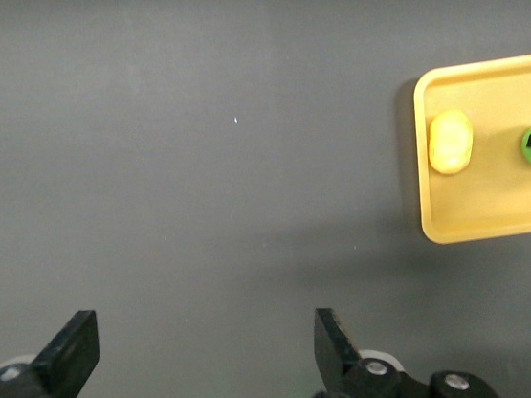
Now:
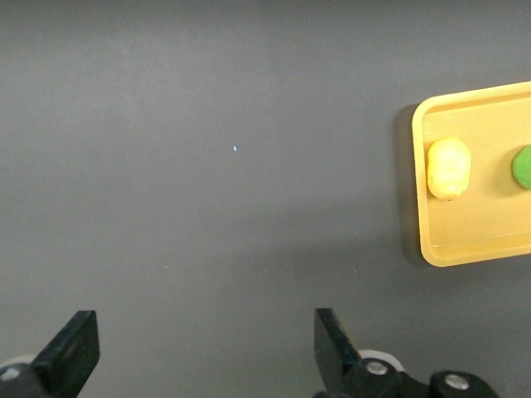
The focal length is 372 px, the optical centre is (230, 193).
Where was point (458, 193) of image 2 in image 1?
[459, 167]
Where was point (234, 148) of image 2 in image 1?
[235, 120]
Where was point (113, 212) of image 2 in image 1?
[114, 182]
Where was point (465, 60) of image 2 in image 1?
[468, 34]
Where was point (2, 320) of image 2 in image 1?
[2, 288]
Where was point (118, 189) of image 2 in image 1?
[119, 159]
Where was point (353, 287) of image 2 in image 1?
[353, 262]
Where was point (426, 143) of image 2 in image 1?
[428, 118]
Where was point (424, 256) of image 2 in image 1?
[425, 233]
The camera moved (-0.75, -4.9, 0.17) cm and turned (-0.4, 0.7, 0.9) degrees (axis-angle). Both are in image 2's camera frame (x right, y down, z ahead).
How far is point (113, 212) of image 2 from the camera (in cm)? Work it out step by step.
In image 1: (114, 182)
Lens distortion: small
Without the rotation = (114, 182) rotated by (0.4, -0.7, -0.9) degrees = (109, 181)
Disparity in y = 181 − 212 = -31 px
Pixels from centre = 181 − 193 = -12 px
Depth = (focal length × move down − pixels from centre × move ahead) / disparity = (372 × (-4.9) − (-12) × 0.17) / (-31) = (-1822.8 − (-2.04)) / (-31) = -1820.76 / (-31) = 58.7 cm
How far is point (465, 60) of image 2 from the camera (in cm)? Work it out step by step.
In image 1: (468, 34)
Lens distortion: small
Without the rotation = (468, 34) rotated by (0.4, -0.7, -0.9) degrees = (460, 28)
Disparity in y = 28 − 60 = -32 px
Pixels from centre = 28 − 193 = -165 px
Depth = (focal length × move down − pixels from centre × move ahead) / disparity = (372 × (-4.9) − (-165) × 0.17) / (-32) = (-1822.8 − (-28.05)) / (-32) = -1794.75 / (-32) = 56.1 cm
